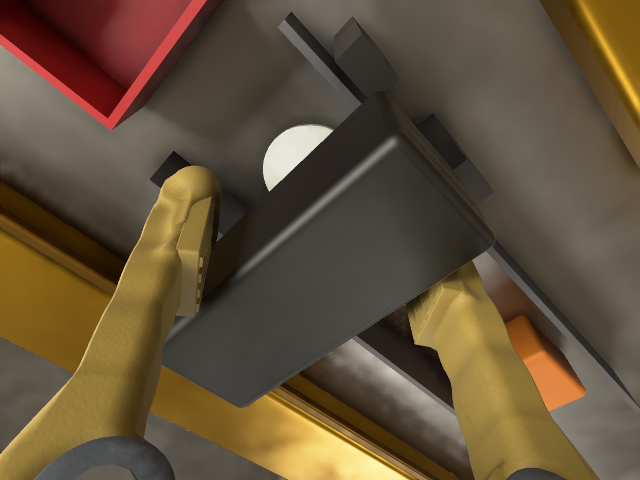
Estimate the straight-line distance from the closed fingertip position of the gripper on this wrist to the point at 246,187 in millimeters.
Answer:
66

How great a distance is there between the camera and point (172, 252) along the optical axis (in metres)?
0.093

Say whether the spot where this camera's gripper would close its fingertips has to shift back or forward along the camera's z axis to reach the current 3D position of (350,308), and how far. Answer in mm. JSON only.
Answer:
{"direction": "back", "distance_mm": 26}

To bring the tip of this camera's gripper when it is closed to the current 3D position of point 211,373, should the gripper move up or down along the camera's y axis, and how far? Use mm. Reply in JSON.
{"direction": "down", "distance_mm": 45}

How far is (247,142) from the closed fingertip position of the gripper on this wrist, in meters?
0.065

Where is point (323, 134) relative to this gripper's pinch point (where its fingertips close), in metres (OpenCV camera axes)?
(0.004, -0.041, 0.037)

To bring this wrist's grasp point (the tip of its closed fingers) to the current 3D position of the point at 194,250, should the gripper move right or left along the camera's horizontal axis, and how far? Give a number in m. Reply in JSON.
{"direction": "left", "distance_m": 0.027}

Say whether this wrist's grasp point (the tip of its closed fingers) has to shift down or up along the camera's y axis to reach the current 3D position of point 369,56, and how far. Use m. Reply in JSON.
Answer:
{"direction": "up", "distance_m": 0.047}

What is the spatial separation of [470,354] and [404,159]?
48 mm

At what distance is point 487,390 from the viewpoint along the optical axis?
0.084 m

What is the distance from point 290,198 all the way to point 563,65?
128mm

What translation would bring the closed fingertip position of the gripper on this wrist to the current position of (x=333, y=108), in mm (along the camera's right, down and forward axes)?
(8, -51, 33)

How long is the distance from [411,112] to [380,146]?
0.094m

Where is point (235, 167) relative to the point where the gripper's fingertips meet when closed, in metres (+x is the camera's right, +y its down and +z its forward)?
(-0.036, -0.029, 0.048)

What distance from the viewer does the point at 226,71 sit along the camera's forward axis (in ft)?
0.529

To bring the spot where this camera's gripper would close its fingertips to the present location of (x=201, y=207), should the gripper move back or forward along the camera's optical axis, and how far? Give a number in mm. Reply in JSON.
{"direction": "back", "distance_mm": 25}

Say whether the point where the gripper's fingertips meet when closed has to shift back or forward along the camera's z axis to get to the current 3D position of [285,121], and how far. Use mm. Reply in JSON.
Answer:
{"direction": "forward", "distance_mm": 36}

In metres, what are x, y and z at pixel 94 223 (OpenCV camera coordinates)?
(-0.113, -0.008, 0.202)

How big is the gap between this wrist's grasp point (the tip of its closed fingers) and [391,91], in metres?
0.071

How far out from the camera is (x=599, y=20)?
0.125m
